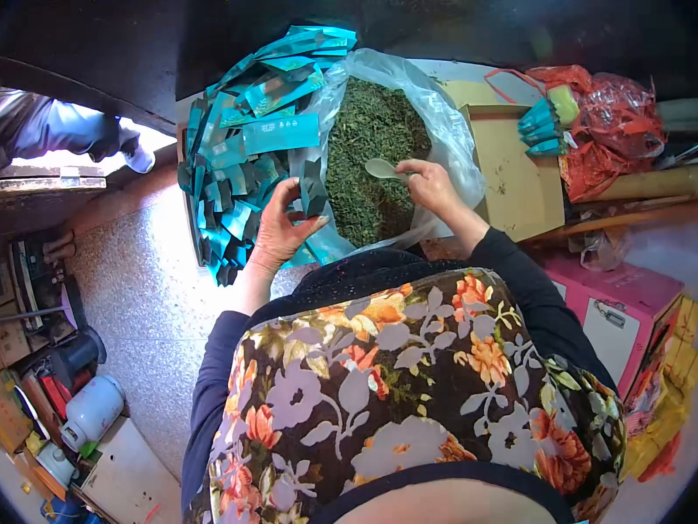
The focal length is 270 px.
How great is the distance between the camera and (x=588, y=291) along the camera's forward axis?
0.675 meters

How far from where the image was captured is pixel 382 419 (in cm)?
13.7

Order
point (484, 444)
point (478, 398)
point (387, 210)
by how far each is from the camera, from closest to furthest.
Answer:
point (484, 444) → point (478, 398) → point (387, 210)

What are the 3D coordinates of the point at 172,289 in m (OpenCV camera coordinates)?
(-0.890, 0.142, 1.137)

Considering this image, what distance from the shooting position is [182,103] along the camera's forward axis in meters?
0.482

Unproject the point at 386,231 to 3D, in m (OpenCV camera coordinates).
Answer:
(0.078, -0.063, 0.547)

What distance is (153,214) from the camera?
1060 mm

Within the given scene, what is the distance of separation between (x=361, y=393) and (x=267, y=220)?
0.867ft

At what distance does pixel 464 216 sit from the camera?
351mm

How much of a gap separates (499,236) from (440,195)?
10.5 cm

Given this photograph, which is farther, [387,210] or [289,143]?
[387,210]

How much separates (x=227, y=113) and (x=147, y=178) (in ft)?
3.256

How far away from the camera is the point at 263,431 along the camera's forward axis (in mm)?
144

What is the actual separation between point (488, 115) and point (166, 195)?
1335 millimetres

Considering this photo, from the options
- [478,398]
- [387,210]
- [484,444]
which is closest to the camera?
[484,444]

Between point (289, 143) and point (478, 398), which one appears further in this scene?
point (289, 143)

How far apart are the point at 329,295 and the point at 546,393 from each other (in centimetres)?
17.6

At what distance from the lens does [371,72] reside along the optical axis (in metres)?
0.385

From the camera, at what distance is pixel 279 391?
0.160m

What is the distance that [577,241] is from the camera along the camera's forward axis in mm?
823

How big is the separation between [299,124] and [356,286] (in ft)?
1.001

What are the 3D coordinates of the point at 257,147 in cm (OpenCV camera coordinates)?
(-15.5, -19.4, 40.7)
